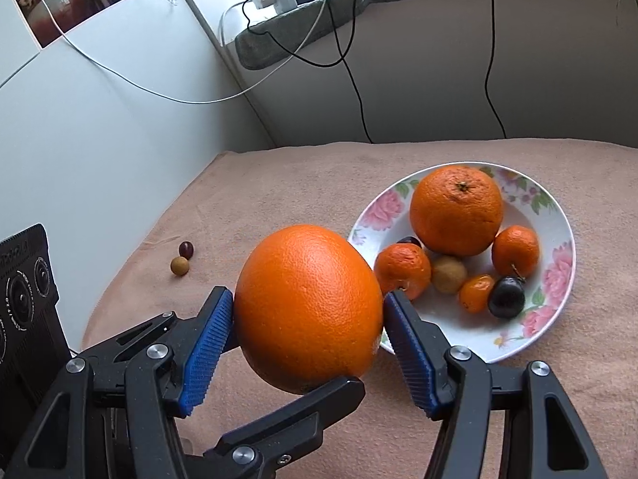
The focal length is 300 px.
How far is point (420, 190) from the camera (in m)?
0.20
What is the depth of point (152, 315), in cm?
32.5
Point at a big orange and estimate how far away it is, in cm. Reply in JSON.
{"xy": [308, 307], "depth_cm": 9.5}
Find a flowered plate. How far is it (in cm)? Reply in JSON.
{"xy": [557, 261], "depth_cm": 14.1}
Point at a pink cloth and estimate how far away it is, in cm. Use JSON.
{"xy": [255, 184], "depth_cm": 42.7}
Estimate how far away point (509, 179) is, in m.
0.20
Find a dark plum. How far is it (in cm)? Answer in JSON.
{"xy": [506, 297], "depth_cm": 14.2}
